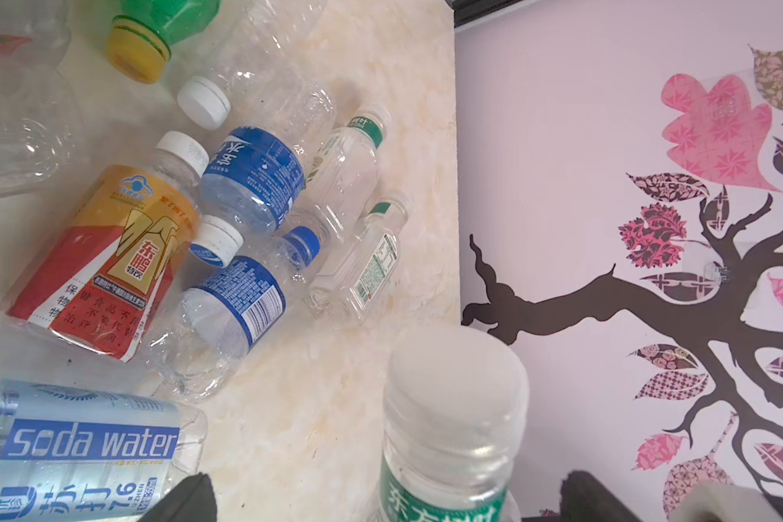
Prompt: Counting everything to the gripper's left as seen by the camera, is the amber-red labelled bottle near (x=107, y=266) one of the things counted? Return JSON.
Response: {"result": "yes"}

Prompt: To look directly at the amber-red labelled bottle near (x=107, y=266), should a person facing the camera head-on turn left or right? Return JSON.
Response: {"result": "right"}

